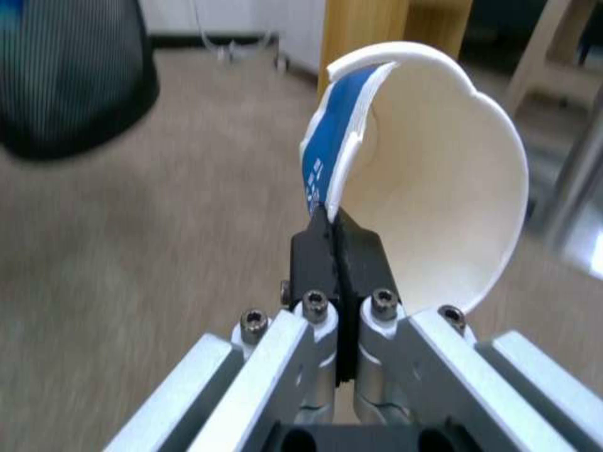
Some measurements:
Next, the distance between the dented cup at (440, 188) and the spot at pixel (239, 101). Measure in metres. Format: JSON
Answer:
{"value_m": 0.885}
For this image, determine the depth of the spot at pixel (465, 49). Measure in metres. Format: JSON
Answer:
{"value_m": 1.938}
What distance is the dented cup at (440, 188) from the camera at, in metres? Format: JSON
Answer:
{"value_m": 0.195}
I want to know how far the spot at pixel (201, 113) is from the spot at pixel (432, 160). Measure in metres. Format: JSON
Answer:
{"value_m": 0.805}
